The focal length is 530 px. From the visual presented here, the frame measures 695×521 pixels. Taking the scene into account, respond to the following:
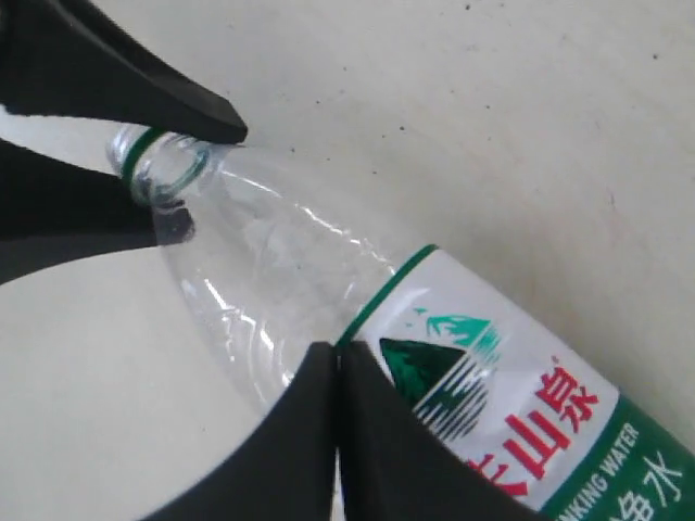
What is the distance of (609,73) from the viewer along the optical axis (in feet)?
0.460

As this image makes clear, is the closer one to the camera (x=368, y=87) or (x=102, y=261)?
(x=368, y=87)

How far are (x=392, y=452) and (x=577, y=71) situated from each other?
0.115m

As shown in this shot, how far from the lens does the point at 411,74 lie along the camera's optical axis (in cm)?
16.2

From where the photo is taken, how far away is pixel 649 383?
141 millimetres

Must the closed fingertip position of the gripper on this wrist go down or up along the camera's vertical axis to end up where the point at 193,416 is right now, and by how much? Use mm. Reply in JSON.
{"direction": "down", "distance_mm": 38}

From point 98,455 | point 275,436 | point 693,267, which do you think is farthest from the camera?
point 98,455

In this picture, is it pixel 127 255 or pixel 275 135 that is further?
pixel 127 255

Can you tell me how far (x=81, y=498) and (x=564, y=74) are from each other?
0.844ft

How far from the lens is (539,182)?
0.149 m

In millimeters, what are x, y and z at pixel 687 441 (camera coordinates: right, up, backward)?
(88, -52, -139)

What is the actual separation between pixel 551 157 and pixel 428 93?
0.132 feet

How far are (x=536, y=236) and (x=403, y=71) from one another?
63 millimetres

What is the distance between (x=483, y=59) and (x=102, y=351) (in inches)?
7.40

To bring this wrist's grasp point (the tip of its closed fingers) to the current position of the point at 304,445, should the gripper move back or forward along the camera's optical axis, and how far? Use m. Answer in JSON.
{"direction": "back", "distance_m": 0.044}

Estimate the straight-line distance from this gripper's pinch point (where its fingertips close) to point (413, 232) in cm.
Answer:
6.0

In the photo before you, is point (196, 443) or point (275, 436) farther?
point (196, 443)

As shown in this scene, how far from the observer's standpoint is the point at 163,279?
21.0 cm

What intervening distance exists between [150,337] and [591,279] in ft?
0.534

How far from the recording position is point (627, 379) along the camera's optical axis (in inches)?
5.65

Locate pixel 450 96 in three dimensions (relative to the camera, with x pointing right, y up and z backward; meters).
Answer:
(0.031, 0.042, -0.158)

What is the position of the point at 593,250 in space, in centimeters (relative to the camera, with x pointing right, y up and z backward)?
(6.6, -0.3, -14.5)

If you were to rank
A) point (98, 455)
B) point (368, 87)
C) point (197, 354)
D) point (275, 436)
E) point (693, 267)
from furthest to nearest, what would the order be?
1. point (98, 455)
2. point (197, 354)
3. point (368, 87)
4. point (693, 267)
5. point (275, 436)

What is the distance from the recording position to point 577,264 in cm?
14.7

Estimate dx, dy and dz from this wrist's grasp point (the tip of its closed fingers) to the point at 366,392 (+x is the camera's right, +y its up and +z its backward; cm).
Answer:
(0.4, 0.5, 2.8)

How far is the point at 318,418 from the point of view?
8.4 centimetres

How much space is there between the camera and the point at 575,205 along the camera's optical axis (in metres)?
0.146
